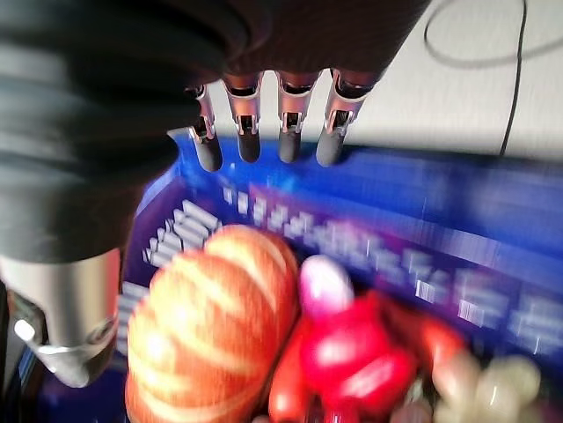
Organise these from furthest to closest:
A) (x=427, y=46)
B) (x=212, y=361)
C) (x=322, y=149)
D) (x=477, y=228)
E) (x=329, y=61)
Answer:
(x=427, y=46) → (x=212, y=361) → (x=322, y=149) → (x=477, y=228) → (x=329, y=61)

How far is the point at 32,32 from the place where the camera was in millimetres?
36

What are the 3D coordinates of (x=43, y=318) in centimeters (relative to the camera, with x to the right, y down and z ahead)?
(-5.0, 2.0, 6.2)

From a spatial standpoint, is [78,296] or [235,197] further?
[235,197]

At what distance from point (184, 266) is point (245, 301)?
63 millimetres

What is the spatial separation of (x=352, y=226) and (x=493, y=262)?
82 millimetres

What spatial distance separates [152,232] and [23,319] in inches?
10.53

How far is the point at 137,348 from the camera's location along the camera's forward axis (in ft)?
0.729

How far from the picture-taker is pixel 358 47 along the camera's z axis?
0.248 ft

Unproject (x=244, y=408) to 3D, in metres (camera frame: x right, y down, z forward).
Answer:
(-0.021, 0.151, 0.239)

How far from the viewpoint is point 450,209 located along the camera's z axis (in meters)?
0.146

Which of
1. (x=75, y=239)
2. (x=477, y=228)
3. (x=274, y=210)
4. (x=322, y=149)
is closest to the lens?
(x=75, y=239)

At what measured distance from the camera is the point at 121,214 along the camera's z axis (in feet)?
0.199

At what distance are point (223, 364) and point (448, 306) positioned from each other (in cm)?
17.2

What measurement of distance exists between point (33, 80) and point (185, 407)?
0.241 metres

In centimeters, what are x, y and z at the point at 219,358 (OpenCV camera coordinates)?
(-3.9, 10.1, 22.0)

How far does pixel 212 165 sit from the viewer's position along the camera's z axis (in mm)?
162

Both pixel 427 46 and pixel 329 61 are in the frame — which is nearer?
pixel 329 61

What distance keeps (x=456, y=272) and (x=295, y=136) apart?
0.126 m

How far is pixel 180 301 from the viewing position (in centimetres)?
22.7

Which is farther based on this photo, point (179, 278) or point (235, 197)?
point (235, 197)

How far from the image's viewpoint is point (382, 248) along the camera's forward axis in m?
0.202

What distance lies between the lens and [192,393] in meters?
0.217
